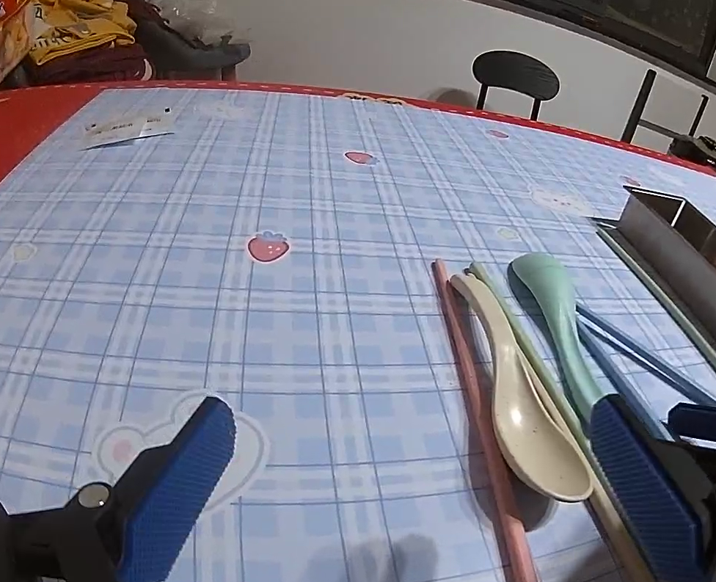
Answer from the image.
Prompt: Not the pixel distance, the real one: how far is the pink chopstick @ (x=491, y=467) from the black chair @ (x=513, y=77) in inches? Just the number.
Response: 45.8

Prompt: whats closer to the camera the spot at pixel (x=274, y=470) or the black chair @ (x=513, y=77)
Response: spot at pixel (x=274, y=470)

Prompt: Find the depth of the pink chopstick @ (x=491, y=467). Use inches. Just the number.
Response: 6.6

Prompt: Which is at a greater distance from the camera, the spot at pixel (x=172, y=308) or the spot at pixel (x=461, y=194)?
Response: spot at pixel (x=461, y=194)

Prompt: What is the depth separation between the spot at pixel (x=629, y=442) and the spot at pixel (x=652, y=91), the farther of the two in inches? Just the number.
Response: 47.3

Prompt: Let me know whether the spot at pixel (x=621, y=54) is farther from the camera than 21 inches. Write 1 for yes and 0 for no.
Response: 1

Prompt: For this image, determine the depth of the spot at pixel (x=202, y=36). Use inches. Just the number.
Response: 33.5

